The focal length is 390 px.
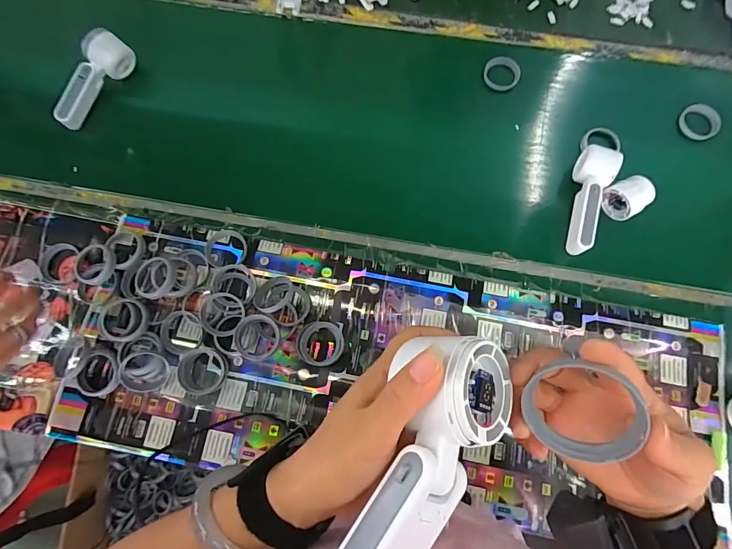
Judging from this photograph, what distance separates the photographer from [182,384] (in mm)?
530

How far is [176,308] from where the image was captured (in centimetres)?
54.7

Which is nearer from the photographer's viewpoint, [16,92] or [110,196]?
[110,196]

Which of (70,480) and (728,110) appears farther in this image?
(70,480)

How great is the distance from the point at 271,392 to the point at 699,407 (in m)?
0.58

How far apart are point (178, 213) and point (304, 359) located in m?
0.29

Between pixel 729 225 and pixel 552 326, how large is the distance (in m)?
0.51

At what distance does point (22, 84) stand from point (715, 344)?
1.23 meters

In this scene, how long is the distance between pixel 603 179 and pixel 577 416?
1.470 feet

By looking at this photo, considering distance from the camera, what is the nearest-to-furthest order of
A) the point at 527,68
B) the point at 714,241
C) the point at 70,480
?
the point at 527,68
the point at 714,241
the point at 70,480

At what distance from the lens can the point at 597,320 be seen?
546 millimetres

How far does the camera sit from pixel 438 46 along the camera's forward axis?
0.70 meters

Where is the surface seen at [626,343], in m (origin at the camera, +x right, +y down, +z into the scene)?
(0.364, 0.096, 0.540)

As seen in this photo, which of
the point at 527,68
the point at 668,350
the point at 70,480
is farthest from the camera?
the point at 70,480

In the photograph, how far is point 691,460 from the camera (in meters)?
0.21

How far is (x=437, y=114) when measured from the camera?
0.72 meters

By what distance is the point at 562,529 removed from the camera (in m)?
0.27

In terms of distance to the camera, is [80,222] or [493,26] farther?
[493,26]

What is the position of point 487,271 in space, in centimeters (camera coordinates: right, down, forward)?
(17.9, -0.4, 57.1)

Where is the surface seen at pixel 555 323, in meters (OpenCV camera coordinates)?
(0.268, 0.069, 0.547)

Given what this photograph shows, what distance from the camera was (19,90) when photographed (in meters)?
0.73

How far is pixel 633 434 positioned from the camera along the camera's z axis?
0.660 feet

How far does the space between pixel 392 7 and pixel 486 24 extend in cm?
17.1
